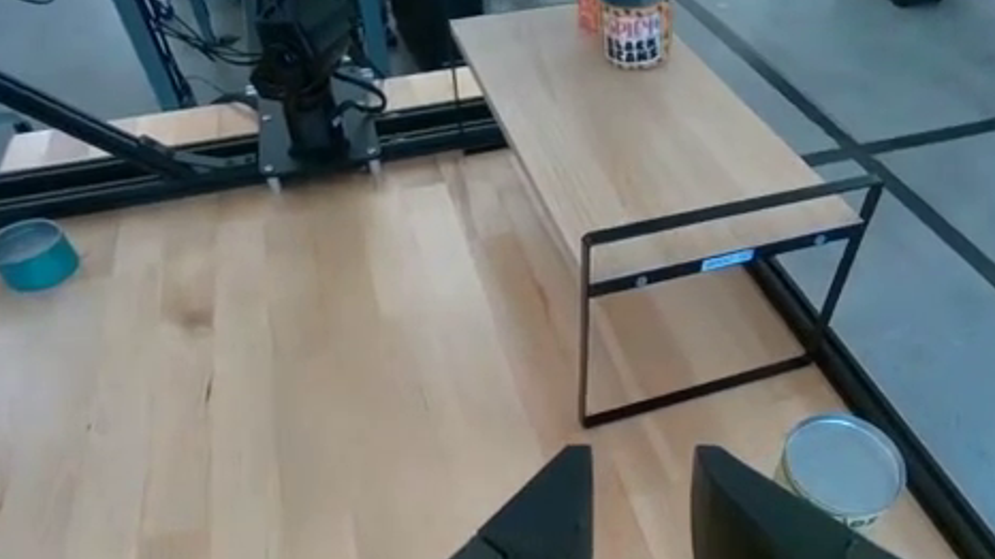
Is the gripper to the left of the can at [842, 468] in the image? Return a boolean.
true
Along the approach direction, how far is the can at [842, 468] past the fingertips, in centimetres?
25.3 centimetres or so.
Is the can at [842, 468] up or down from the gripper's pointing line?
Go down.
